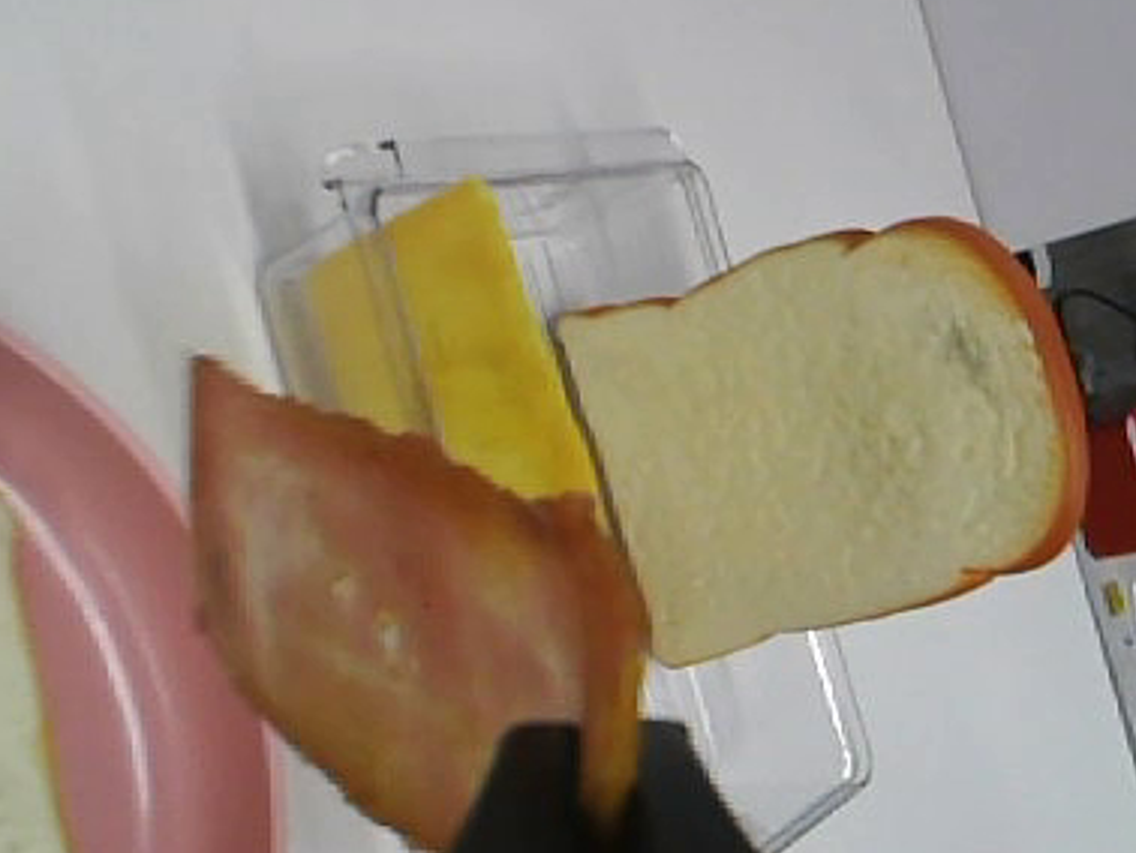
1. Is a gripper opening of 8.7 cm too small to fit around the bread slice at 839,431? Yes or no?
Yes.
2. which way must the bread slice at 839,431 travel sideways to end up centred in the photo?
Left.
